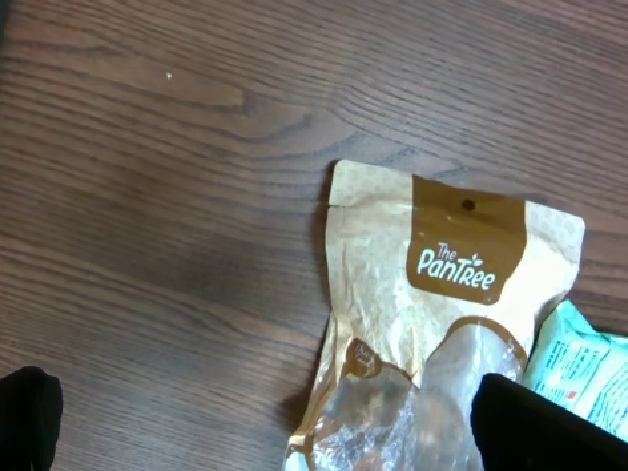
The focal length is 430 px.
### do i go right to grab the teal packet @ x=607, y=374?
Yes

### How far forward until the jaws are level with the teal packet @ x=607, y=374 in centimetres?
11

